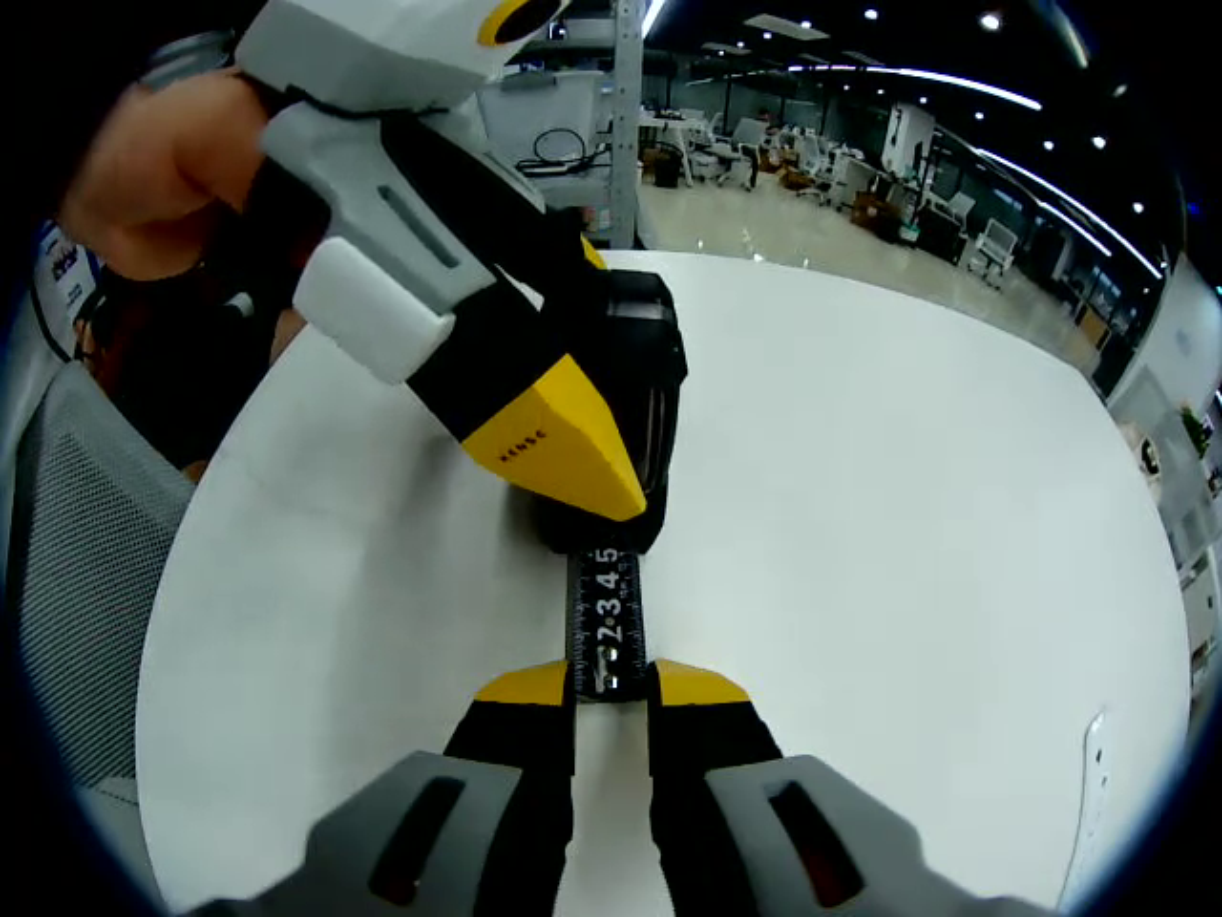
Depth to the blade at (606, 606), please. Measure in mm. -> 126 millimeters
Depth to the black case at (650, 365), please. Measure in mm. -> 110 millimeters
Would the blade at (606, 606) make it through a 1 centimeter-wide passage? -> Nope
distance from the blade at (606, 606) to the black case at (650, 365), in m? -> 0.076 meters
